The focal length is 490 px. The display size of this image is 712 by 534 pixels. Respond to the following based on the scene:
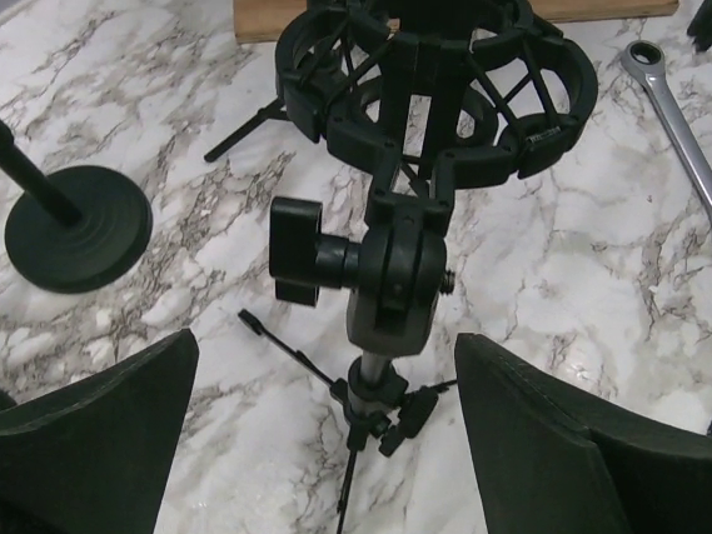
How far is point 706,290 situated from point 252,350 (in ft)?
1.16

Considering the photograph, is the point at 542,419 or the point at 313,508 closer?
the point at 542,419

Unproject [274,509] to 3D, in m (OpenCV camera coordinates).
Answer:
(-0.053, 0.157, 0.309)

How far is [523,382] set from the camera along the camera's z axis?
0.333 feet

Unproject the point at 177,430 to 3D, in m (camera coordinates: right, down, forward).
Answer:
(-0.049, 0.045, 0.131)

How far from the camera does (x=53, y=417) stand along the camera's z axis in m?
0.08

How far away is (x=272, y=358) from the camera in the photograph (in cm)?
35.0

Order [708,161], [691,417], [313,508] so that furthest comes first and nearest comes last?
[708,161] > [691,417] > [313,508]

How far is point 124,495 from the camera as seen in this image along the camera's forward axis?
0.10 metres

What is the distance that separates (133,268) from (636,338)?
38.6 centimetres

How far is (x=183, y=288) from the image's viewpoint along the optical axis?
0.37 metres

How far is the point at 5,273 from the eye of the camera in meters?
0.37

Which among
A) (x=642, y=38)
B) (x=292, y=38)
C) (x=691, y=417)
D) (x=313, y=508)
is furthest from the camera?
(x=642, y=38)

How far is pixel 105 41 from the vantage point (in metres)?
0.47

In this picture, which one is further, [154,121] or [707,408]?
[154,121]

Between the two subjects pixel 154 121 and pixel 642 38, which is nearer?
pixel 154 121

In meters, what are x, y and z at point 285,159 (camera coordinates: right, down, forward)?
(-0.060, -0.092, 0.422)

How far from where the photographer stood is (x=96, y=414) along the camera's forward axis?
0.09 metres

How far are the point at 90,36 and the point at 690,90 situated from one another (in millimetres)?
575

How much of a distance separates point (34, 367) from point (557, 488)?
14.74 inches

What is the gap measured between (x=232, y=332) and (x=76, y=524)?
279mm

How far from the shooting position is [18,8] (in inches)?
19.37

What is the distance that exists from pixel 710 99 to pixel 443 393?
1.252 feet
